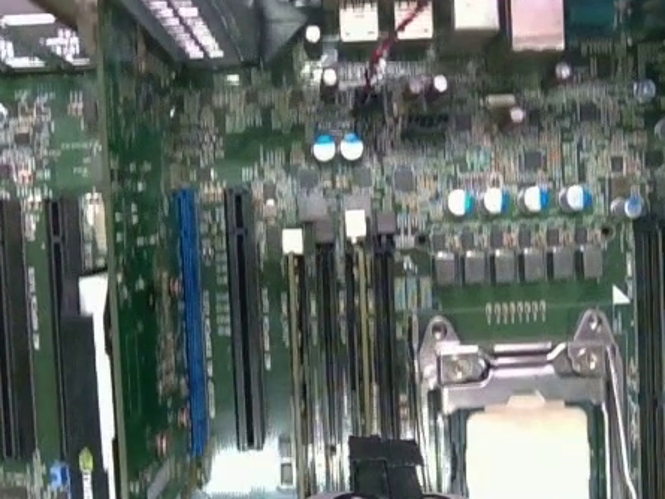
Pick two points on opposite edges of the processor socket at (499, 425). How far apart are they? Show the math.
Real size ≈ 7.2 cm
Edge pixels: (421, 429), (624, 421)
Size in pixels = sqrt((624 - 421)^2 + (429 - 421)^2) = 203 px
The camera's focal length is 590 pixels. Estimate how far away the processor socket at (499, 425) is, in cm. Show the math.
Depth = focal length * real size / size in pixels = 590 * 7.2 / 203 = 20.9 cm
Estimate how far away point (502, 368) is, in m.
0.207
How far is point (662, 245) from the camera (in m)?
0.209
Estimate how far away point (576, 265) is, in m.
0.209
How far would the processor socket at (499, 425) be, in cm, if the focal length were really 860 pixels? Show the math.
Depth = focal length * real size / size in pixels = 860 * 7.2 / 203 = 30.5 cm
